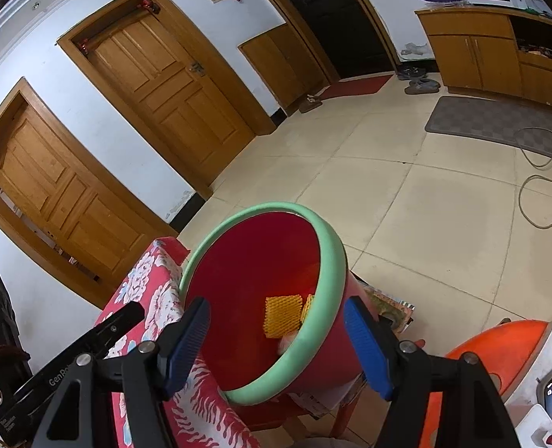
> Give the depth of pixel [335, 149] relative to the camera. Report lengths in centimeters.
Roughly 135.7 cm.
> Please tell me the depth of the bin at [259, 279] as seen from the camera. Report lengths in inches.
Roughly 15.5 in.
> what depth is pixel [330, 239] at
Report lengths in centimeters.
Roughly 20.6 cm.
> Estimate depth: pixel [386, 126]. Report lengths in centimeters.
Roughly 121.7 cm.
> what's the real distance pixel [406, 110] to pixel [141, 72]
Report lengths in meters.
Roughly 2.088 m.
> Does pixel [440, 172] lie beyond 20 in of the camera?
Yes.
